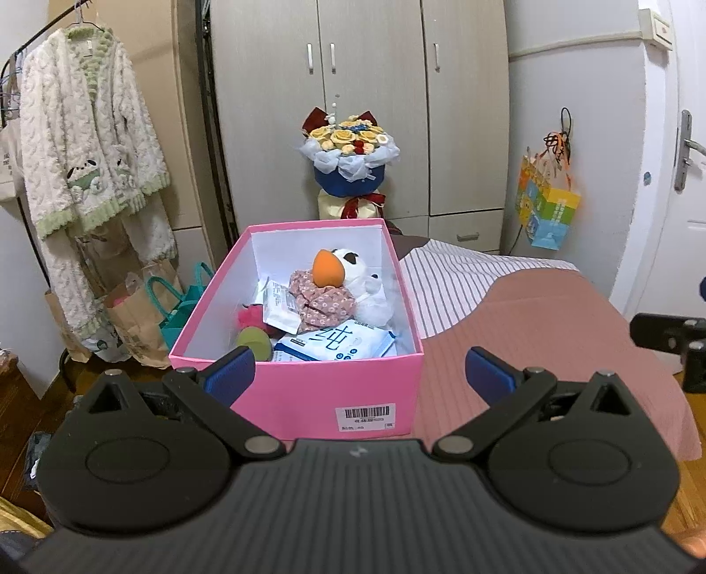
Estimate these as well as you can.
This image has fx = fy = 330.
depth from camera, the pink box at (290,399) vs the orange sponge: closer
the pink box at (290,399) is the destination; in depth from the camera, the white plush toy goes closer
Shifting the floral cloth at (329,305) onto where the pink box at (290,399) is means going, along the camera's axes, 2.2 cm to the left, 6.2 cm down and 13.1 cm back.
